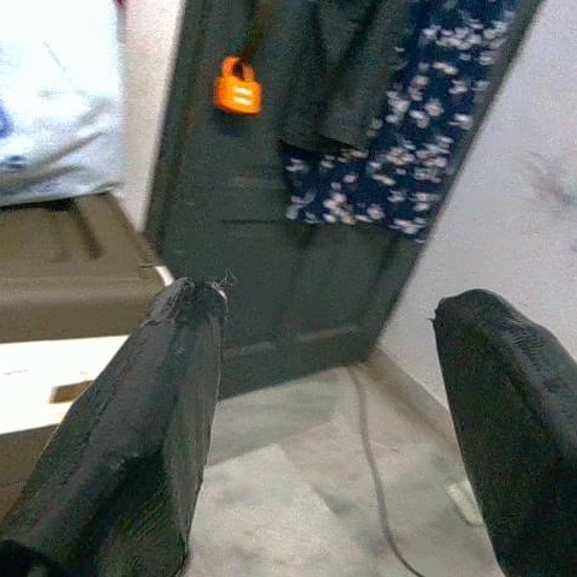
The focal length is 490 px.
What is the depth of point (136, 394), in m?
0.06
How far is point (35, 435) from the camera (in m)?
0.26
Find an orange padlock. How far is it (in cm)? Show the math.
Pixel: (239, 88)
Edge pixels: (214, 85), (260, 85)
Span in pixels = 260 - 214 = 46 px
True span ≈ 7.0 cm
Depth = focal length · true span / span in pixels = 490 · 7.0 / 46 = 74.6 cm
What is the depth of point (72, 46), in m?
0.33
